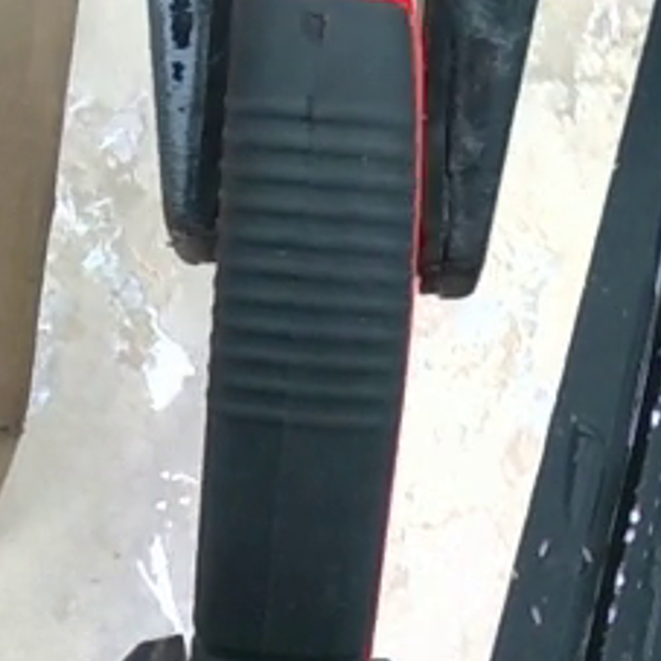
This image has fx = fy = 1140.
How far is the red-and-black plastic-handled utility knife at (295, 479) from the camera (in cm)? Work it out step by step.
Real size ≈ 1.6 cm
Edge pixels: (205, 473), (391, 486)
Size in the image = sqrt((391 - 205)^2 + (486 - 473)^2) = 186 px
Depth = focal length * real size / size in the image = 1140 * 1.6 / 186 = 9.8 cm
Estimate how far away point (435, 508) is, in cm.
40.9
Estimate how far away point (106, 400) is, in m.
0.372
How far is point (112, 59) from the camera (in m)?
0.396
